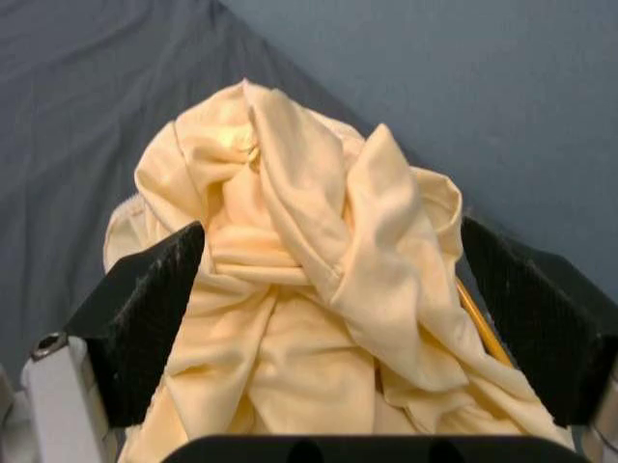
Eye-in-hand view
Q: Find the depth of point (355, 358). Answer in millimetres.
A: Roughly 167 mm
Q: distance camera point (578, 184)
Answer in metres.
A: Roughly 0.337 m
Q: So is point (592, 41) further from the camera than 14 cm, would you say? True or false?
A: True
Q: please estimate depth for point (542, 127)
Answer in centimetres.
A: Roughly 33.9 cm
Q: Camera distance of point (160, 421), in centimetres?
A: Roughly 17.8 cm
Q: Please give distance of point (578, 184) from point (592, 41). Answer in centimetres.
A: Roughly 10.9 cm
